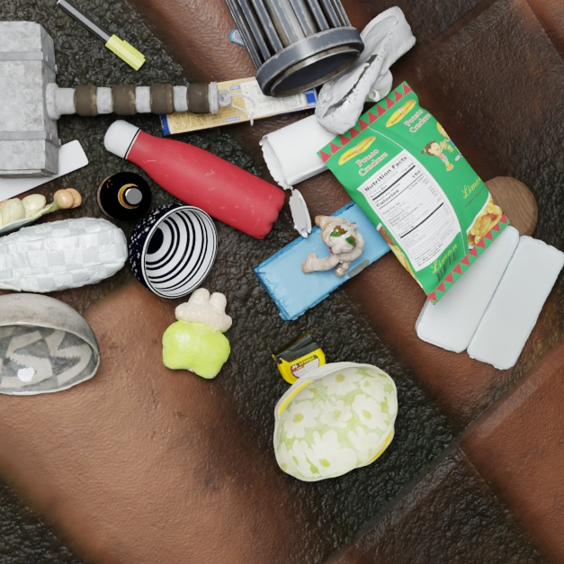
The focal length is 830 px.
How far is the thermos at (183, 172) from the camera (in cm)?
106.5
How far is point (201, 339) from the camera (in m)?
1.071
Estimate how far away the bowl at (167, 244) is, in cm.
105.5
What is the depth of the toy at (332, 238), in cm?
108.0
